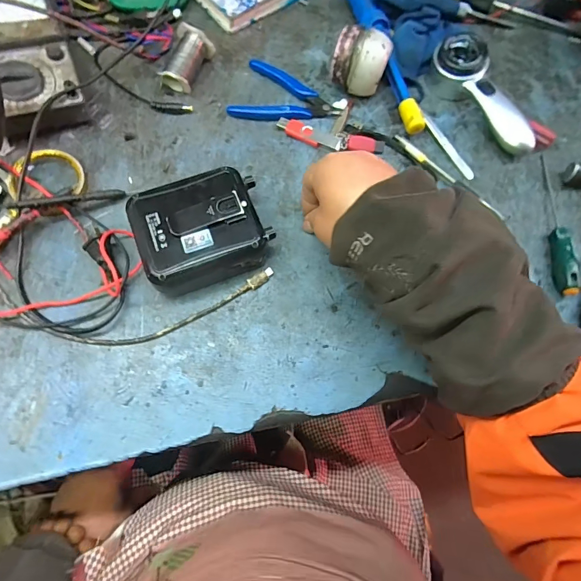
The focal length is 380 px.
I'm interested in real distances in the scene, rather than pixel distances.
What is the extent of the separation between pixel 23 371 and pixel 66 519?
0.655 ft

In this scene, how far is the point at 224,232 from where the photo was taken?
0.335 m

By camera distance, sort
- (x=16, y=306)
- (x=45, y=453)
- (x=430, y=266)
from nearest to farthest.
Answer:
1. (x=430, y=266)
2. (x=45, y=453)
3. (x=16, y=306)

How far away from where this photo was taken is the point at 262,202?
0.397 metres

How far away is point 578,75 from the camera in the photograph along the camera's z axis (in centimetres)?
47.7

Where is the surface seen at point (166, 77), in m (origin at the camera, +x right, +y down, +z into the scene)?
(-0.138, -0.237, 0.424)

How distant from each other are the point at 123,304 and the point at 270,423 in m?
0.173

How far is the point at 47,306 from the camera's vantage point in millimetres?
353

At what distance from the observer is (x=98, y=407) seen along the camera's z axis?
0.325 m

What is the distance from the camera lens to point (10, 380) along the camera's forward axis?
0.330m

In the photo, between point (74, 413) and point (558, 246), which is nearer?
point (74, 413)

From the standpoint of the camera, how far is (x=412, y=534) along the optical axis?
482mm

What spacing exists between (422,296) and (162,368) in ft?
0.747

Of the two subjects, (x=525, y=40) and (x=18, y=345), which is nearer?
(x=18, y=345)

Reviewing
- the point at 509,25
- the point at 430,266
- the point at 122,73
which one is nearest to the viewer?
the point at 430,266

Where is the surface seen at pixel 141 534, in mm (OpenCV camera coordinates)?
(-144, 235, 368)

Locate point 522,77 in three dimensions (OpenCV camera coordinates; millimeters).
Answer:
(287, -263, 471)

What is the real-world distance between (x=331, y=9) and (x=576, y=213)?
1.276 ft

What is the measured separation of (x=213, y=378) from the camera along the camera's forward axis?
1.105 feet

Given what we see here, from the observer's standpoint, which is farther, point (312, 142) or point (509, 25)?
point (509, 25)

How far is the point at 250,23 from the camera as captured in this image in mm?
477

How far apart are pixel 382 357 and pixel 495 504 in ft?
0.450

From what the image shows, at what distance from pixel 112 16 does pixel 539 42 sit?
0.535 metres
